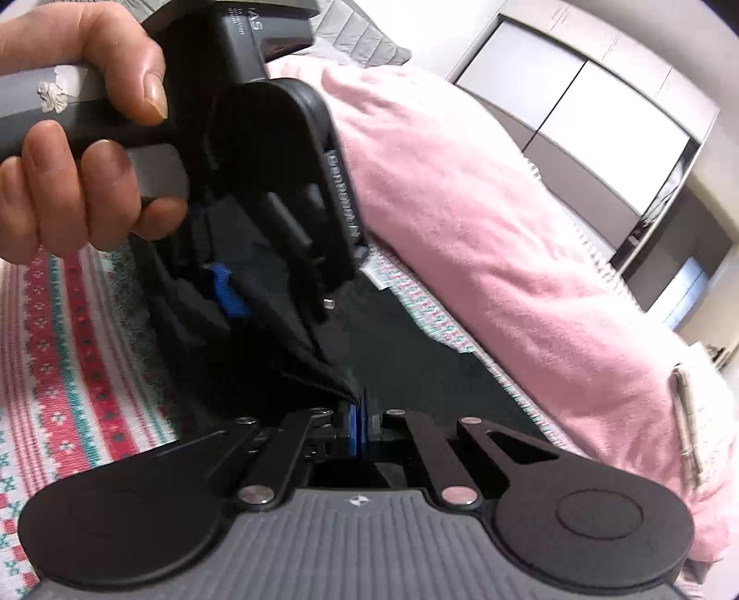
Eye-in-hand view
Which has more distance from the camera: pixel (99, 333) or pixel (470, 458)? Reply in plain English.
Pixel (99, 333), by depth.
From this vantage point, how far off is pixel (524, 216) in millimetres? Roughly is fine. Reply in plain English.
441 mm, roughly.
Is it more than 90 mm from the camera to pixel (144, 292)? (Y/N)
Y
